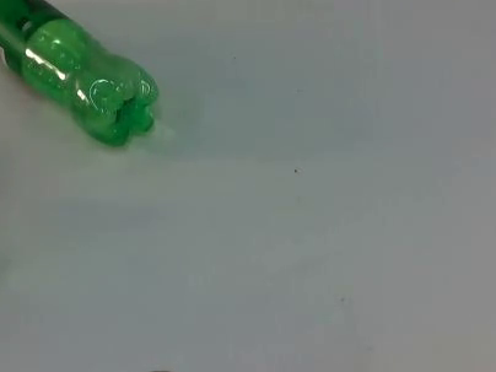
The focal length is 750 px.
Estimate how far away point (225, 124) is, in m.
0.566
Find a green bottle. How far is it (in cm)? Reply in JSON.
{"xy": [108, 92], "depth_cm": 52.2}
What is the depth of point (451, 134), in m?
0.548
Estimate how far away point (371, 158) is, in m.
0.536
